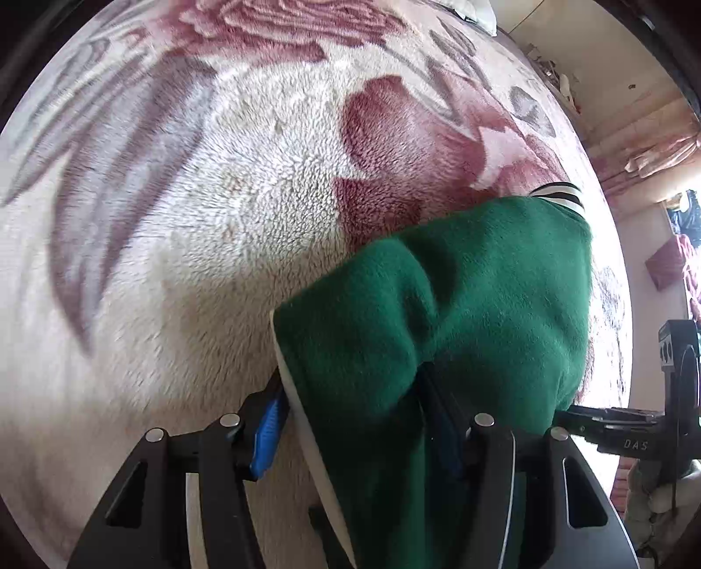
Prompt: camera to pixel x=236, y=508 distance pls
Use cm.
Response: 4 cm

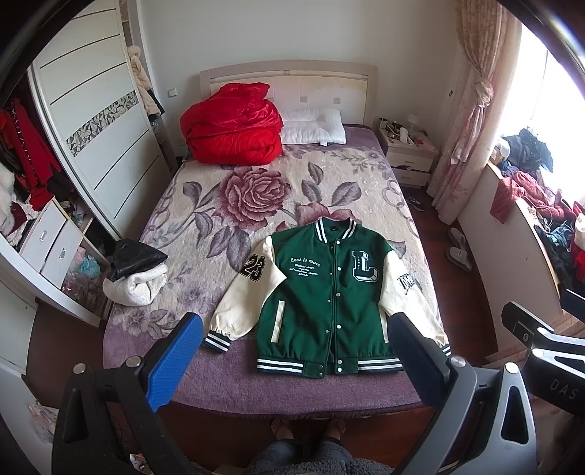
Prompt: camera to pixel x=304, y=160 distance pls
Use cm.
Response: 202 cm

